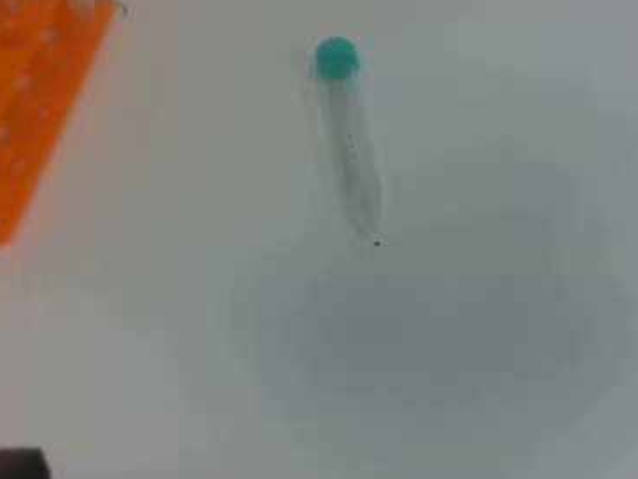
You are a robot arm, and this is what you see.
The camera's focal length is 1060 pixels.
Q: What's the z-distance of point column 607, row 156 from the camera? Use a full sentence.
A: The picture puts point column 607, row 156 at a depth of 19.2 inches.
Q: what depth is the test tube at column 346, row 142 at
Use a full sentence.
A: The picture puts the test tube at column 346, row 142 at a depth of 20.0 inches.
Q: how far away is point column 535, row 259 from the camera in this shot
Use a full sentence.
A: The camera is separated from point column 535, row 259 by 17.8 inches.
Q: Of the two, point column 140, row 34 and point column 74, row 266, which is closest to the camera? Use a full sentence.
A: Checking point column 140, row 34 against point column 74, row 266, the one with less depth is point column 74, row 266.
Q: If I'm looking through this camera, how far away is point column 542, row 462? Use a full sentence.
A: Relative to the camera, point column 542, row 462 sits at a depth of 15.3 inches.
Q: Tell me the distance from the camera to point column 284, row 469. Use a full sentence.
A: The z-distance from the camera to point column 284, row 469 is 15.7 inches.
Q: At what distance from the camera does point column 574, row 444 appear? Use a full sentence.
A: Point column 574, row 444 is at a depth of 15.5 inches.
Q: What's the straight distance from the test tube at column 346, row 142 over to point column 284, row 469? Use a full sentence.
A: The straight-line distance between the test tube at column 346, row 142 and point column 284, row 469 is 6.8 inches.
